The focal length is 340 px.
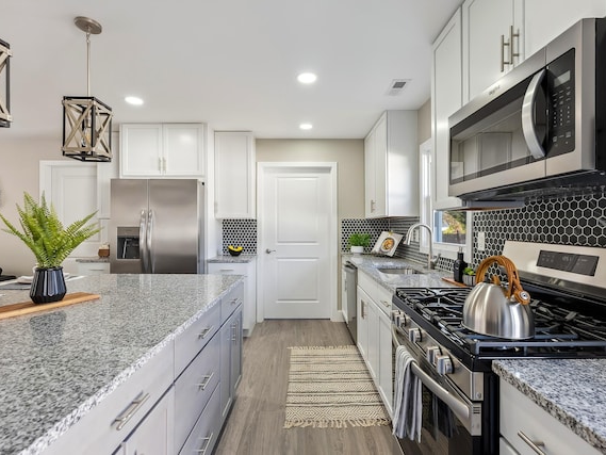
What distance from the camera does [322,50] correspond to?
2258 mm

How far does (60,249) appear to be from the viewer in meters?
1.47

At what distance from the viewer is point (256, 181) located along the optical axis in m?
4.45

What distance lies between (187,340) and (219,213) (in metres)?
2.93

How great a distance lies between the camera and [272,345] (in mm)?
3522

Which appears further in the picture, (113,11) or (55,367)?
(113,11)

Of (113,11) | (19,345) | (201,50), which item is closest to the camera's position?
(19,345)

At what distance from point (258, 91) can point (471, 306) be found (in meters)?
2.52

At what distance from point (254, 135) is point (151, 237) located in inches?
69.1

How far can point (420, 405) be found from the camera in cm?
133

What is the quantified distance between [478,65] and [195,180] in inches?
113

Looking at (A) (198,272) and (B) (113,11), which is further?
(A) (198,272)

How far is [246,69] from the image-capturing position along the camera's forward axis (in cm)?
255

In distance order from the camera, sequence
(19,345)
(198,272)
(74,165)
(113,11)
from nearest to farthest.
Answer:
(19,345) → (113,11) → (198,272) → (74,165)

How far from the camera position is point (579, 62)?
0.93 metres

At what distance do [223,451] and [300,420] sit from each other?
1.71 feet

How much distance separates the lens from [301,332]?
13.0ft

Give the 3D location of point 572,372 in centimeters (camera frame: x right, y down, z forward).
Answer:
(65, 35, 81)

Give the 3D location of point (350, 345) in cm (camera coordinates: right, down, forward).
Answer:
(50, 123, 351)

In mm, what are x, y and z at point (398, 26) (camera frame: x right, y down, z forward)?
(569, -1195, 2001)

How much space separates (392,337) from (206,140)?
3.01 m

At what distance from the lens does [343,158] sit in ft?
14.7

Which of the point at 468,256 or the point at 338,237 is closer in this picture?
the point at 468,256
